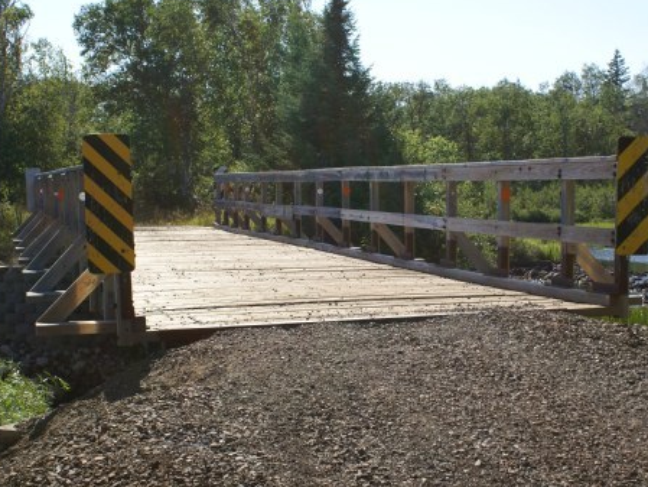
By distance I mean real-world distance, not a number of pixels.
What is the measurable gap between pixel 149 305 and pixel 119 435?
316cm

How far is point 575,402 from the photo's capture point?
4513 millimetres

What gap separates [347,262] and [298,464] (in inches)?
295

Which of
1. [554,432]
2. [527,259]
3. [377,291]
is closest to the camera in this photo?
[554,432]

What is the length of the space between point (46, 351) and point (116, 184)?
413 centimetres

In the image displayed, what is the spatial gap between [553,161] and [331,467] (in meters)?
4.34

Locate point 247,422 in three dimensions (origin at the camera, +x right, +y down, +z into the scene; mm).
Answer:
(-361, 846, 4502)

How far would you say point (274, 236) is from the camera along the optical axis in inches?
644

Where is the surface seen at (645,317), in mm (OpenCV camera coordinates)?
(3498, 800, 10176)

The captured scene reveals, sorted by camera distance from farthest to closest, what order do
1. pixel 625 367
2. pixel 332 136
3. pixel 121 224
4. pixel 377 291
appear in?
1. pixel 332 136
2. pixel 377 291
3. pixel 121 224
4. pixel 625 367

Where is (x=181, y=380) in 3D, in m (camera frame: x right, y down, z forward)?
(-0.82, 0.79, 5.50)

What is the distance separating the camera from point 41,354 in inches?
404

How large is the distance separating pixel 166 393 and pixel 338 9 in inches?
1125

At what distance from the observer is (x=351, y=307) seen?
7403mm

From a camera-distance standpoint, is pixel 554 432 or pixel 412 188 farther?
pixel 412 188

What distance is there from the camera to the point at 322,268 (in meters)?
10.7

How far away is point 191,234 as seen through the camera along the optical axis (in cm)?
1817

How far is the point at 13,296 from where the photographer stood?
43.4 ft

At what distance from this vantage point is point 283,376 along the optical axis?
5.21 meters

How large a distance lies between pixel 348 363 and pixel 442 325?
1.13m

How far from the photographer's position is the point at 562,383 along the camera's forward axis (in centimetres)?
484

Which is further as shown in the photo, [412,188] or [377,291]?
[412,188]
